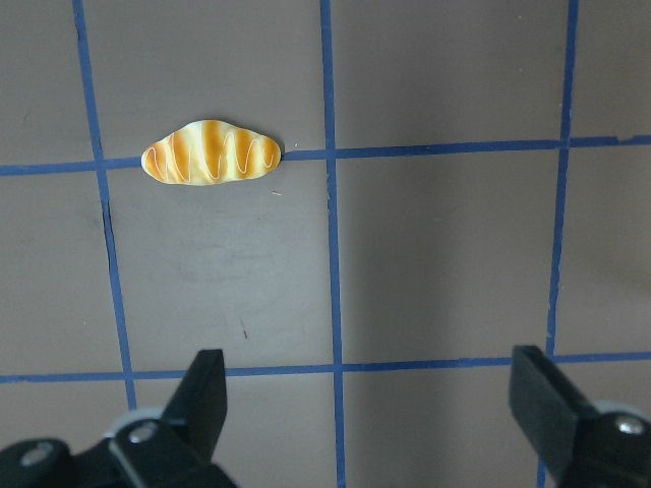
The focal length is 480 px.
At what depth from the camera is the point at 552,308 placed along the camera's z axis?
0.534 metres

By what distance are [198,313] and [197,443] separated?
1.440 ft

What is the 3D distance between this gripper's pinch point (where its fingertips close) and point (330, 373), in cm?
40.9

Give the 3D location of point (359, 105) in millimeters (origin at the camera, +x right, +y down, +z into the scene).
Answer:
(26, -140, 484)

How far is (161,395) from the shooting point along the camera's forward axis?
0.559m

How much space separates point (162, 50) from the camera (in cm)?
47.2

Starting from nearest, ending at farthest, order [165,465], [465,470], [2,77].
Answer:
1. [165,465]
2. [2,77]
3. [465,470]

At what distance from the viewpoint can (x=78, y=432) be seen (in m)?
0.569

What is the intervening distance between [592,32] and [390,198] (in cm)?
25.7

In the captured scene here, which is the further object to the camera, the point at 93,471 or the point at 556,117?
the point at 556,117

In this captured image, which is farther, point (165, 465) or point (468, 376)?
point (468, 376)

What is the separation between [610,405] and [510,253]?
22.8cm

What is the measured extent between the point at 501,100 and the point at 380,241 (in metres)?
0.190

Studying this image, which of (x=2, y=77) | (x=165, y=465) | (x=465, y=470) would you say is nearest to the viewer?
(x=165, y=465)

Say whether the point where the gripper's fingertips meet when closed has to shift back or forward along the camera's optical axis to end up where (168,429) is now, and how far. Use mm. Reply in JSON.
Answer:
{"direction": "back", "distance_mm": 59}

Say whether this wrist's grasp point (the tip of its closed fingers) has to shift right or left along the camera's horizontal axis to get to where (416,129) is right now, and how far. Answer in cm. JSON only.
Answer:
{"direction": "right", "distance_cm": 7.4}

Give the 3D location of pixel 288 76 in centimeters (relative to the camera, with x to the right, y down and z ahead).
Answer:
(-4.6, -16.7, 47.8)

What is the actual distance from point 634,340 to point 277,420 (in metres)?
0.424

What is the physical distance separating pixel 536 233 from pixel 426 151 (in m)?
0.150

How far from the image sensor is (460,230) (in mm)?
514

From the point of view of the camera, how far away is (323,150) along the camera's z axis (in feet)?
1.622

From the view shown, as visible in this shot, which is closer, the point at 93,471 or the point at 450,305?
the point at 93,471

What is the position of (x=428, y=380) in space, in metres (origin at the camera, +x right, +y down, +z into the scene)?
(0.110, 0.161, 0.553)

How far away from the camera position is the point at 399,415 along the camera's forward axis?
0.564 metres

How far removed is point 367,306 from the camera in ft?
1.750

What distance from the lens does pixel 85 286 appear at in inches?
20.77

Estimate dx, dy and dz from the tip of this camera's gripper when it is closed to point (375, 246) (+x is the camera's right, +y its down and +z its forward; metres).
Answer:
(0.034, -0.034, 0.359)
